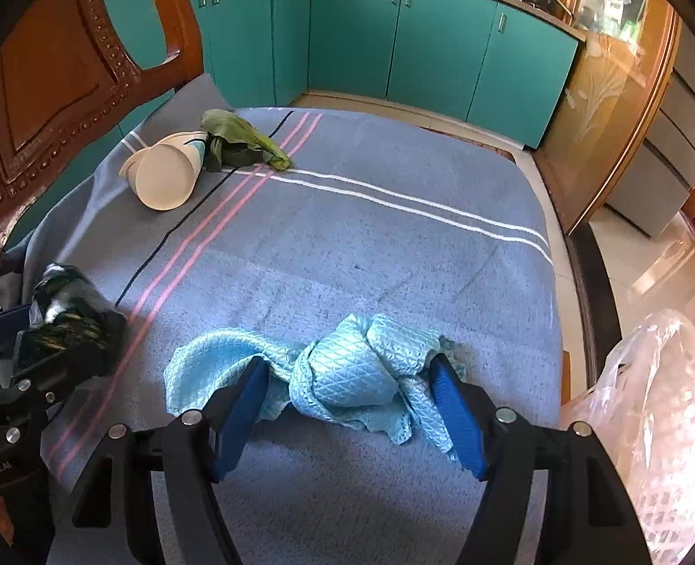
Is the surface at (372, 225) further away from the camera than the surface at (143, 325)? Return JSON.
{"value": true}

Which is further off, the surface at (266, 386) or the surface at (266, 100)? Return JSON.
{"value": "surface at (266, 100)"}

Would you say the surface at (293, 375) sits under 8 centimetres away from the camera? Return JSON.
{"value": false}

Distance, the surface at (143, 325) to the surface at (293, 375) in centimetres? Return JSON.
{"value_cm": 10}

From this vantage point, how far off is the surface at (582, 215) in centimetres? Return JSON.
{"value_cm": 75}

